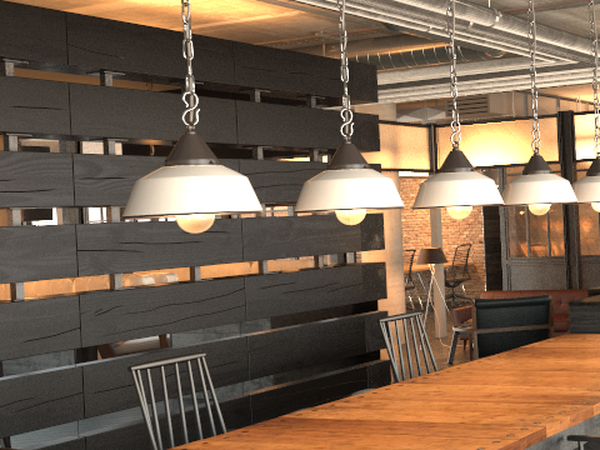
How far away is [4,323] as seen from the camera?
19.8 feet

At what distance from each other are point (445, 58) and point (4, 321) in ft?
12.5

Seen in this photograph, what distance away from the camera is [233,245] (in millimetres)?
7230

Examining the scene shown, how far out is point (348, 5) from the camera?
236 inches

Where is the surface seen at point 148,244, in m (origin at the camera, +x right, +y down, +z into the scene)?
(-0.83, 0.11, 6.73)

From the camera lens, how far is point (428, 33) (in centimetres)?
709

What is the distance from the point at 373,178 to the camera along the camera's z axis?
3516mm

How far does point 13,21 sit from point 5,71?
0.28 meters

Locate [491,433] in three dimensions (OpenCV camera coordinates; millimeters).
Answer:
(618, 697, 3471)

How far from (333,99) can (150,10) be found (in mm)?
1376

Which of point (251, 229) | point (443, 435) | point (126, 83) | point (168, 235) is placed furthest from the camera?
point (126, 83)

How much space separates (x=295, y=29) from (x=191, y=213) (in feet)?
20.0

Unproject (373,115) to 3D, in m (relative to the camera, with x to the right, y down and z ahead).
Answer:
(0.55, -0.85, 8.38)

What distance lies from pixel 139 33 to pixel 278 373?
2.38 meters

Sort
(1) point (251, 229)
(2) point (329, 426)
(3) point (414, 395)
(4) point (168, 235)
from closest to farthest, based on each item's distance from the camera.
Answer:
(2) point (329, 426) → (3) point (414, 395) → (4) point (168, 235) → (1) point (251, 229)

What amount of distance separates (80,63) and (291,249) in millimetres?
1947

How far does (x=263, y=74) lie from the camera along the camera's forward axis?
749 centimetres

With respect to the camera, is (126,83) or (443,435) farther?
(126,83)

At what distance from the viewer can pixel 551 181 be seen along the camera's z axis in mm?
4505

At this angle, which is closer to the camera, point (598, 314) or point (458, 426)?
point (458, 426)

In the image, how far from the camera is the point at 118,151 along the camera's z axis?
1213 centimetres

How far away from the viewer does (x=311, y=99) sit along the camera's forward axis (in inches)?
317

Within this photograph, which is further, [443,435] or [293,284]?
[293,284]
